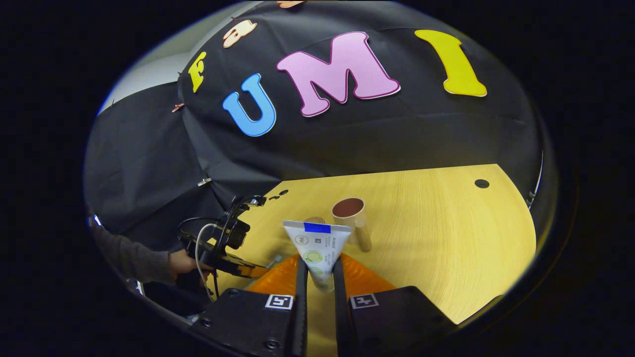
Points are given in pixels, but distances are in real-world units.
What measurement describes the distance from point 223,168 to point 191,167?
0.248 meters

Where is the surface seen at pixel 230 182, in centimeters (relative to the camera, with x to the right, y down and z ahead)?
(-60.3, 0.0, 98.6)

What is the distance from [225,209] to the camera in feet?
3.298

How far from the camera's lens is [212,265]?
18.8 cm

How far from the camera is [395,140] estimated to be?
500mm

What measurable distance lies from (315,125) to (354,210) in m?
0.411

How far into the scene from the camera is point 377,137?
1.720ft

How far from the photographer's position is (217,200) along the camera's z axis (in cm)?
96.0

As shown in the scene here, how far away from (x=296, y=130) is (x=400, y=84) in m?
0.453

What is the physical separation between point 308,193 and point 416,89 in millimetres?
627

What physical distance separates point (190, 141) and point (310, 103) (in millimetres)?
943

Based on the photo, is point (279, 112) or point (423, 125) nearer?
point (423, 125)

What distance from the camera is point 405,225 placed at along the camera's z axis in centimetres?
32.2

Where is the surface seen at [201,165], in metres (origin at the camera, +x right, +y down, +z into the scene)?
(-0.824, -0.140, 0.902)

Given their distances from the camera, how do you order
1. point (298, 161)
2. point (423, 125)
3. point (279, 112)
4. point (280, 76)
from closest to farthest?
point (423, 125), point (280, 76), point (279, 112), point (298, 161)

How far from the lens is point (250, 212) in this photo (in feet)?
2.396

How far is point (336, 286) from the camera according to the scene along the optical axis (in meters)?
0.085

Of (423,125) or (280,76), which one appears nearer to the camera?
(423,125)

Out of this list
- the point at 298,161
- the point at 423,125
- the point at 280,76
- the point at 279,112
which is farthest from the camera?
the point at 298,161

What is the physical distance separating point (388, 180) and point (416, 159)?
0.479 feet

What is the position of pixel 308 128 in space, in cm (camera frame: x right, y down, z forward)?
(-3.9, -24.9, 60.6)

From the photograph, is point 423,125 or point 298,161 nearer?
point 423,125

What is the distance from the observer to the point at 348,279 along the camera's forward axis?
0.092 m
